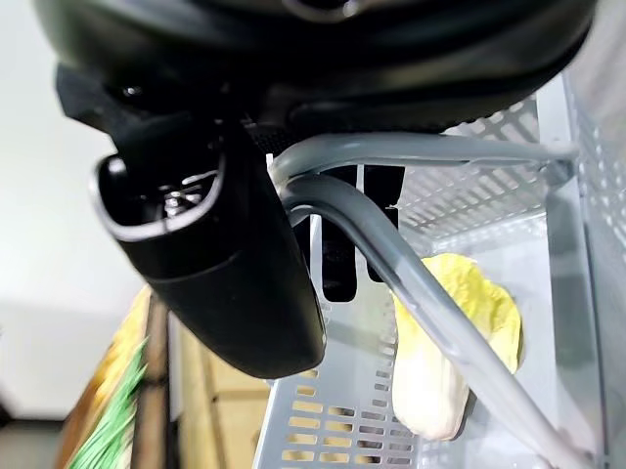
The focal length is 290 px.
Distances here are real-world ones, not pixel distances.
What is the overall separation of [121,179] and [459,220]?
337 millimetres

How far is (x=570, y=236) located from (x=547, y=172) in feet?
0.126

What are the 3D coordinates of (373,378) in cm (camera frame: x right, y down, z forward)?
(6.0, 13.2, 28.9)

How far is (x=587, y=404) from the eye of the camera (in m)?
0.135

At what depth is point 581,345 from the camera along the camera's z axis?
136mm

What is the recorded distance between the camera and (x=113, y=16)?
4.1 centimetres

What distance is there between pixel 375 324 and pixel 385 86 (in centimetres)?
29.1

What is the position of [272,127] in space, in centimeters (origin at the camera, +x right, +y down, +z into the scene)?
(-0.9, -2.5, 6.4)

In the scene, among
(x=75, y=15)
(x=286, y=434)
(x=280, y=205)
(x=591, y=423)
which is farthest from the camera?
(x=286, y=434)

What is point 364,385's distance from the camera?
283 mm

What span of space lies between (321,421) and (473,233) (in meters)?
0.252

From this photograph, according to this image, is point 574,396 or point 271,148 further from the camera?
point 574,396

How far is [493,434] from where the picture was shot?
0.261 meters

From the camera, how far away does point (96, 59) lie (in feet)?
0.151

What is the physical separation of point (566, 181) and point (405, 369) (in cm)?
20.4

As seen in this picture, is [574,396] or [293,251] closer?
[293,251]

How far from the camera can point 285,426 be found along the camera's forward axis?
25.6cm

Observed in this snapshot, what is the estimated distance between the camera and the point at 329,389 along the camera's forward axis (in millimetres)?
274

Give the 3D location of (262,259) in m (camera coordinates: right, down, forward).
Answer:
(-0.010, 0.003, 0.060)

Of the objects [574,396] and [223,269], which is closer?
[223,269]

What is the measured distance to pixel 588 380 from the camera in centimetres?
13.3

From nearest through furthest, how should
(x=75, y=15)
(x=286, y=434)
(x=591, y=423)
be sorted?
(x=75, y=15)
(x=591, y=423)
(x=286, y=434)

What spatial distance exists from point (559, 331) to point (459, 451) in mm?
204
